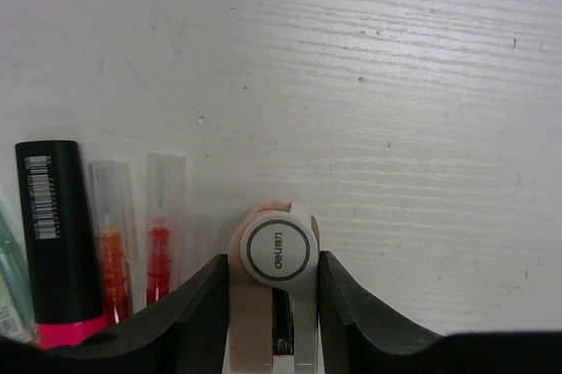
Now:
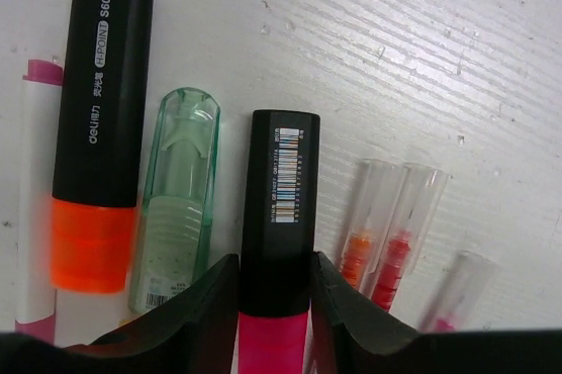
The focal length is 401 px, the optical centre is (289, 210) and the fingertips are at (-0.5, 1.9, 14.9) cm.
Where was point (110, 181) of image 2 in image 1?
out of view
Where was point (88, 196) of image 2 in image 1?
out of view
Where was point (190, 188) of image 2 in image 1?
out of view
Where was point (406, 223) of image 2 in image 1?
[159, 211]
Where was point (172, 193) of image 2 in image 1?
out of view
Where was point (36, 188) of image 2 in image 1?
out of view
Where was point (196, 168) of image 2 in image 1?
out of view
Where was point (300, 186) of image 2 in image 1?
[56, 205]
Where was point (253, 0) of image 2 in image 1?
out of view
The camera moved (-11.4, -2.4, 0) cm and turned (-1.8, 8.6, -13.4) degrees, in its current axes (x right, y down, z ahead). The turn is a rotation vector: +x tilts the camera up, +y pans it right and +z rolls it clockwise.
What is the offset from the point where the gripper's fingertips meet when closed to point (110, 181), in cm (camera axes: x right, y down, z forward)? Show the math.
Same point in image 1: out of view, so can't triangulate
Depth by eye ≈ 13.2 cm
Right of the camera = (x - centre x) × depth / focal length = (110 - 289) × 13.2 / 401 = -5.9 cm
Down from the camera = (y - centre y) × depth / focal length = (181 - 210) × 13.2 / 401 = -1.0 cm
Offset = (right, down, depth) - fingertips = (-5.9, -1.0, 13.2) - (-0.5, 1.9, 14.9) = (-5.4, -2.9, -1.7) cm
Between the fingers? no
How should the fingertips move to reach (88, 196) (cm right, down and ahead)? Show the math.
Same point in image 1: out of view, so can't triangulate
Depth by eye ≈ 13.2 cm
Right of the camera = (x - centre x) × depth / focal length = (88 - 289) × 13.2 / 401 = -6.6 cm
Down from the camera = (y - centre y) × depth / focal length = (196 - 210) × 13.2 / 401 = -0.5 cm
Offset = (right, down, depth) - fingertips = (-6.6, -0.5, 13.2) - (-0.5, 1.9, 14.9) = (-6.1, -2.4, -1.7) cm
Between the fingers? no
